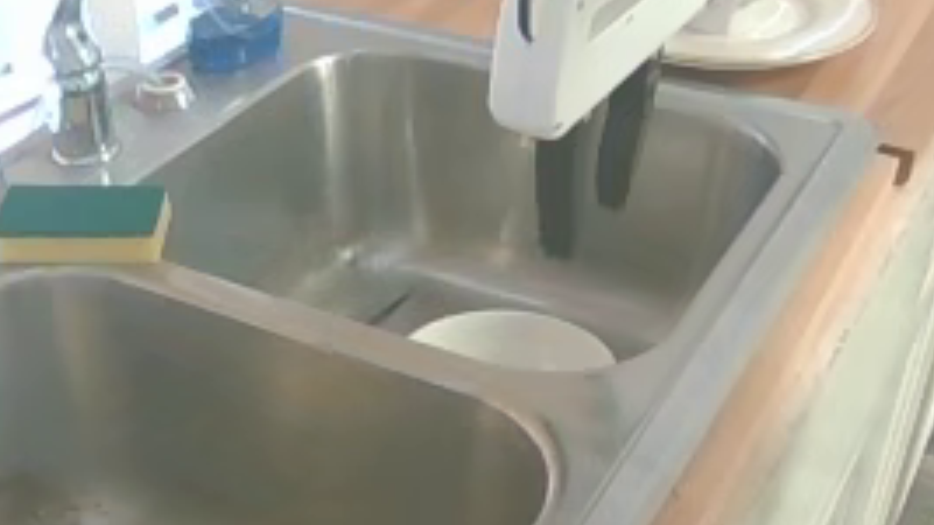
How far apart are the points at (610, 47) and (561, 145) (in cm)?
5.6
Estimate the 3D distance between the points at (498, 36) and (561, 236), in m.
0.142
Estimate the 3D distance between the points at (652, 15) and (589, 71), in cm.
7.2
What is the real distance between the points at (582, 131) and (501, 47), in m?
0.081
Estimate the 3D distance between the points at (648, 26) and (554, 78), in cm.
10.4
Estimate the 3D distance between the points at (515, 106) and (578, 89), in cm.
3.3
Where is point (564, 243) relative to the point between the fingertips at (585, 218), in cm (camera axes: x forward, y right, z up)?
-3.3, -1.7, -1.5
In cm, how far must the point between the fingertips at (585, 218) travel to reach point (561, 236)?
4.1
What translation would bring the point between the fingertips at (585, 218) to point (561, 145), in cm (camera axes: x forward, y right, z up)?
-7.4, -2.6, 3.3
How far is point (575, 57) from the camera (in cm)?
62.7
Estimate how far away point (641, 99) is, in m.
0.746
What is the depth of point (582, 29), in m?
0.623
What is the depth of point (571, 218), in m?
0.717
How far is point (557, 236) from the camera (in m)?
0.731
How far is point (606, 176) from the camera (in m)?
0.782
